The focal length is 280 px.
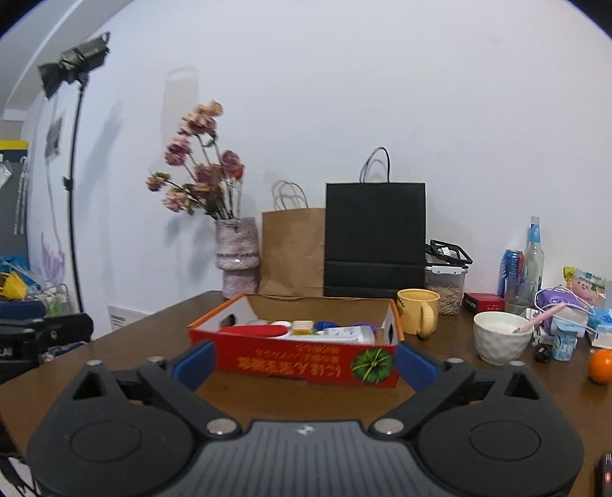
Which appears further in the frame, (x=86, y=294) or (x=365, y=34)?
(x=86, y=294)

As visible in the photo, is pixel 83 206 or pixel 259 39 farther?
pixel 83 206

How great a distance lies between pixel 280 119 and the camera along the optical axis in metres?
0.783

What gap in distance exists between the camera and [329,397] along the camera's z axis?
14.05 inches

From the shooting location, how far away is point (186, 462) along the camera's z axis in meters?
0.042

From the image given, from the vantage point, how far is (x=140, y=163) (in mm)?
991

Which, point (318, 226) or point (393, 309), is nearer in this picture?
point (393, 309)

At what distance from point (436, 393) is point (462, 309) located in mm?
723

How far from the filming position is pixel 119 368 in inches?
15.69

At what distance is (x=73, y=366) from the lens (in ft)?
1.233

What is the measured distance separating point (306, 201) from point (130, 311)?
993 millimetres

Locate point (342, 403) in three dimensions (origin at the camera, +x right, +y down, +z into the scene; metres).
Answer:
(0.046, 0.167, 0.343)

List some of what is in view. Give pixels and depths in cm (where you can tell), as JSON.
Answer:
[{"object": "white bowl", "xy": [501, 338], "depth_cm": 36.5}, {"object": "pale yellow block", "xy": [303, 325], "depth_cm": 53.5}, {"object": "light stand", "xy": [70, 184], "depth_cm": 70.5}, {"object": "clear lidded container", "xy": [446, 283]}, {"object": "blue can", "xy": [511, 271], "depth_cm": 61.7}, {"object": "orange", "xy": [601, 365]}]

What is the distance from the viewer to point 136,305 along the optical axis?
45.14 inches

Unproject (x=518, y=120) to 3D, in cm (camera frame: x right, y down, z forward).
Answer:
(60.7, -44.6, 55.8)

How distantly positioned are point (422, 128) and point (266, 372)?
0.718 metres

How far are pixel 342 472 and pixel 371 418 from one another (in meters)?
0.305

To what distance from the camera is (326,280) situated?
727mm
